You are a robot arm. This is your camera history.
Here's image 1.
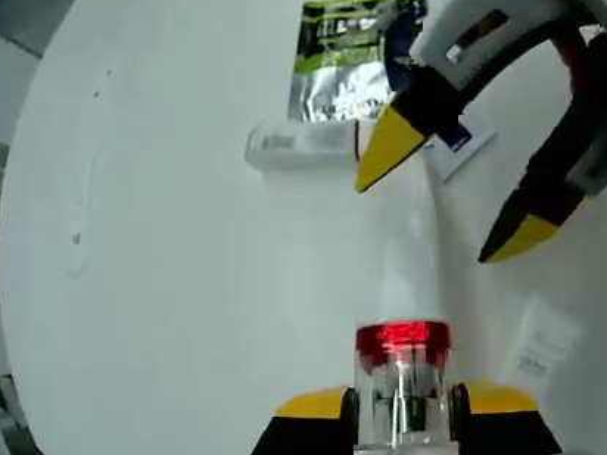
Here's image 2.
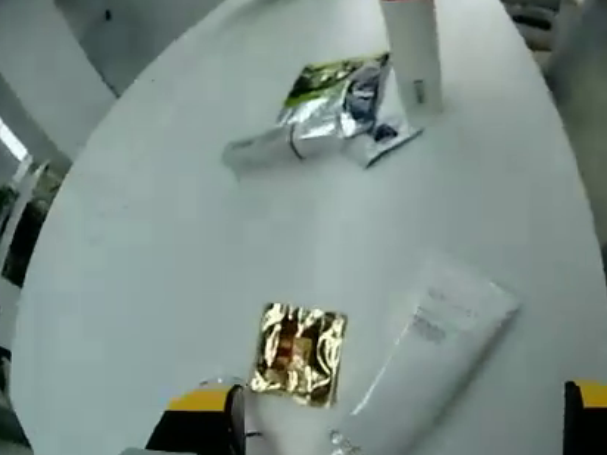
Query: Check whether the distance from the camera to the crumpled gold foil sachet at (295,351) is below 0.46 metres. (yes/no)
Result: yes
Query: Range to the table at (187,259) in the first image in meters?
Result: 0.262
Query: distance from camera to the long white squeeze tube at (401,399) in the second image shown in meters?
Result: 0.137
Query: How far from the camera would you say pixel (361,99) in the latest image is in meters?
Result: 0.300
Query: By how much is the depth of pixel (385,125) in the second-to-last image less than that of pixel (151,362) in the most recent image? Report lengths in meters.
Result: 0.130
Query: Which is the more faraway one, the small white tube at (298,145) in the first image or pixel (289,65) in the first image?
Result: pixel (289,65) in the first image
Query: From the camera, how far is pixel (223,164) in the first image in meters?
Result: 0.260
